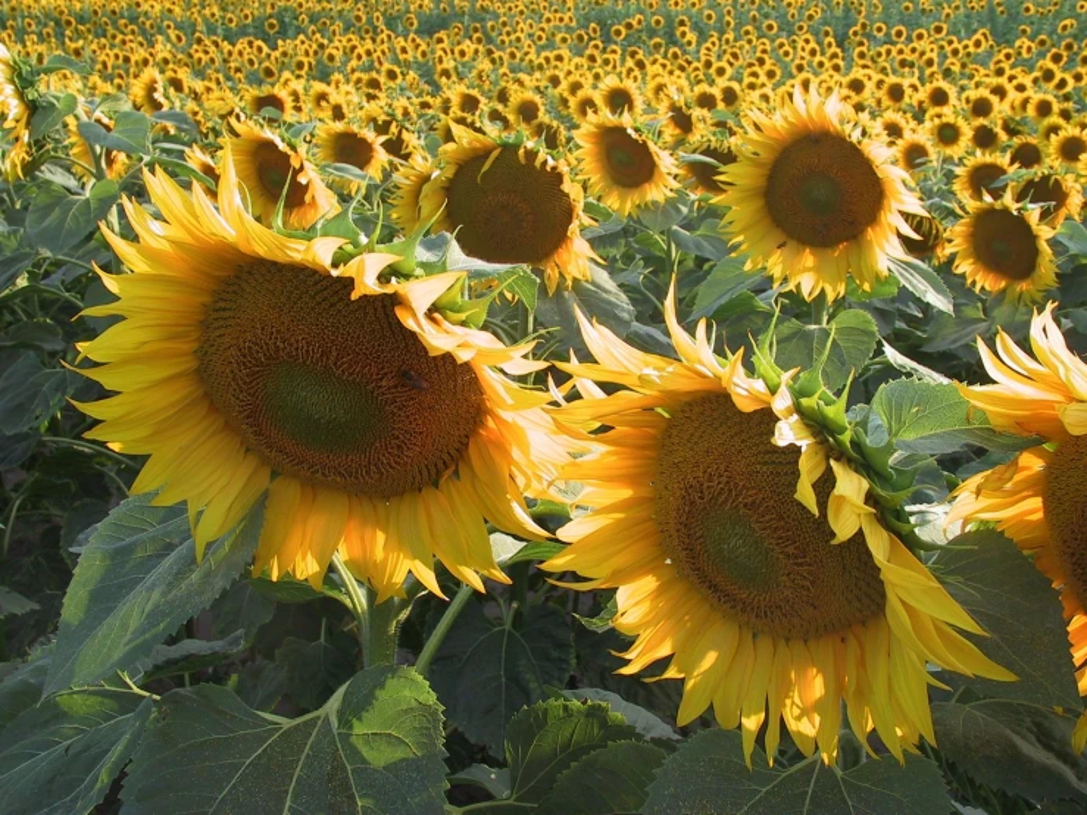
Query: Whats the length of the brown seed disc located at 333,383
(A) 32.6 cm
(B) 15.2 cm
Result: B
Query: Actual length of the sunflower located at 309,396, please.
(A) 5.9 cm
(B) 57.4 cm
(C) 12.6 cm
(D) 26.9 cm
Result: D
